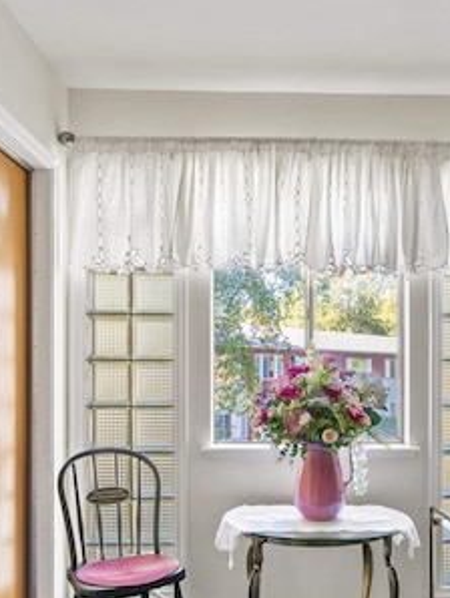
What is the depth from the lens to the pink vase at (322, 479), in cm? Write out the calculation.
Edge pixels: (324, 445), (316, 522)
Physical size across the line of sight ≈ 31.8 cm
Size in the image = √((324 − 316)² + (522 − 445)²) = 77 px
Focal length ≈ 620 px
Depth = focal length × physical size / size in the image = 620 × 31.8 / 77 = 256.1 cm
